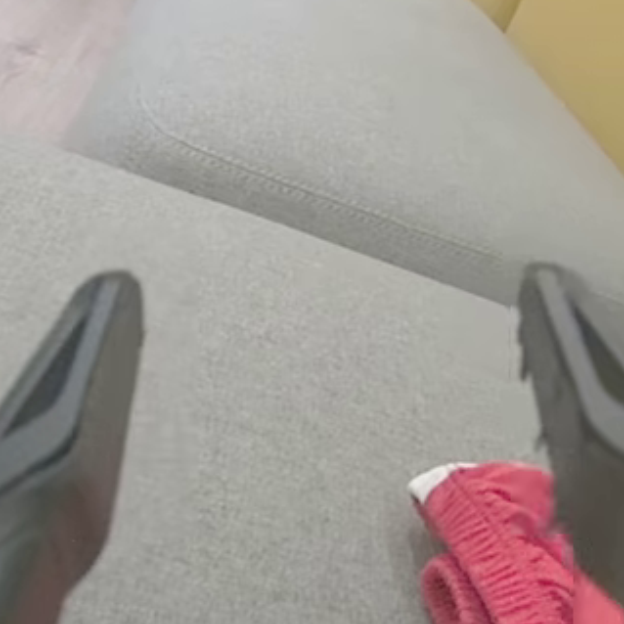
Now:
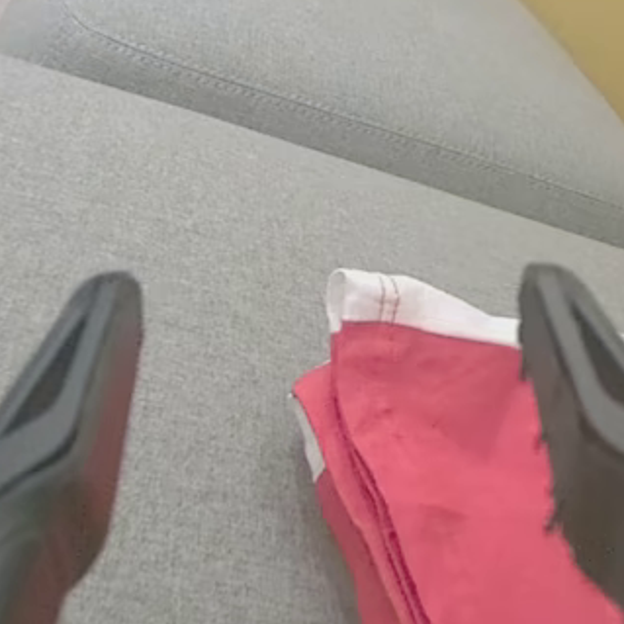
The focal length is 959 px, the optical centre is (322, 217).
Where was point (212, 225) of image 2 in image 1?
[283, 334]
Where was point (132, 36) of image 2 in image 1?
[203, 141]
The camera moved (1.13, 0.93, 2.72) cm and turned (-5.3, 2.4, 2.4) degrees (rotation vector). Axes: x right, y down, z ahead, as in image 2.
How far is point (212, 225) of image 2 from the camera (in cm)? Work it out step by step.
Same point in image 1: (283, 334)
Lens distortion: small
Corrected for the turn = (283, 334) rotated by (5.3, -2.4, -2.4) degrees = (246, 247)
Disparity in x = 246 - 212 = 34 px
Pixels from centre = 246 - 322 = -76 px
Depth = (focal length * move right - pixels from centre * move ahead) / disparity = (959 * 1.13 - (-76) * 2.72) / 34 = (1083.67 - (-206.72)) / 34 = 1290.39 / 34 = 38.0 cm
